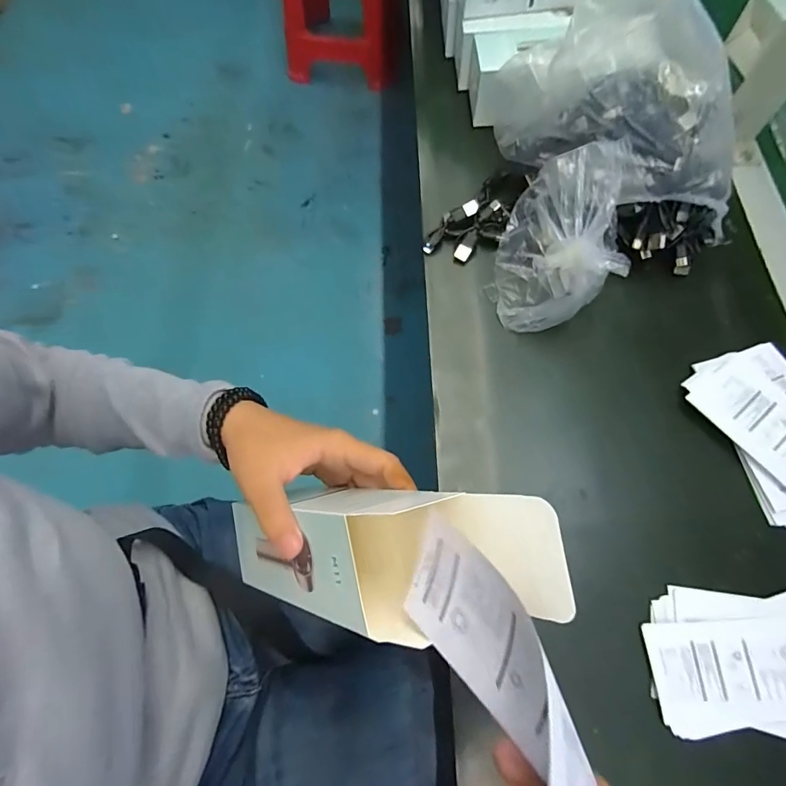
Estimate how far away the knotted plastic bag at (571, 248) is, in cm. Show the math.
Edges: (562, 154), (562, 323)
Physical span ~ 14.1 cm
Span in the image = 323 - 154 = 169 px
Focal length ~ 450 px
Depth = focal length * physical span / span in the image = 450 * 14.1 / 169 = 37.5 cm
